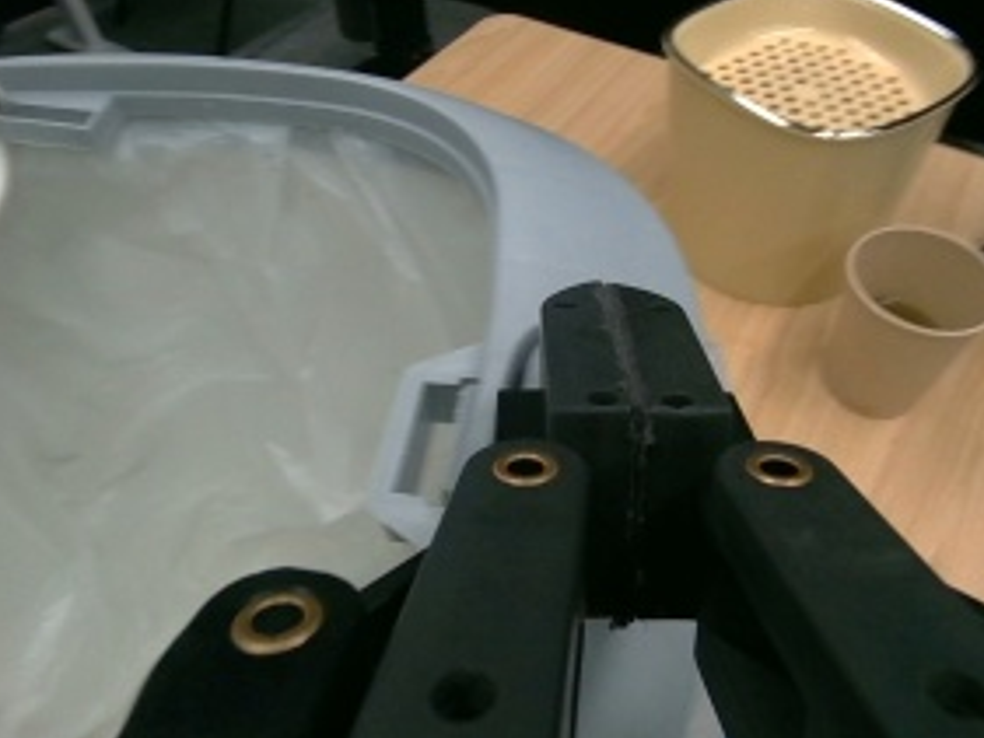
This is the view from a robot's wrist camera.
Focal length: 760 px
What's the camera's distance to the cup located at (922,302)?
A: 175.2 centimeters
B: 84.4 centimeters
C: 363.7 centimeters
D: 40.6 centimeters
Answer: D
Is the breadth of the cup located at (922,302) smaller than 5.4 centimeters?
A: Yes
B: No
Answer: B
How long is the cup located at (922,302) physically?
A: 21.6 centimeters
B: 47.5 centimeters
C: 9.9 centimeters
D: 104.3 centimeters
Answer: C
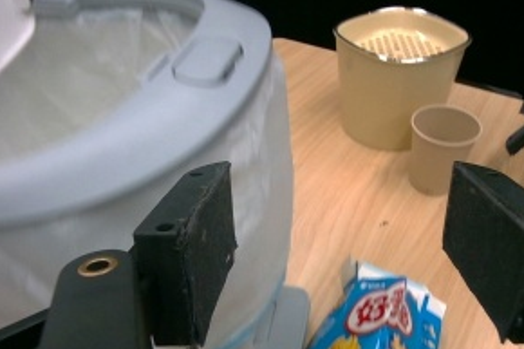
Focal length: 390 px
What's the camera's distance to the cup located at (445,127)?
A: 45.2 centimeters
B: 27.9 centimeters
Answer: A
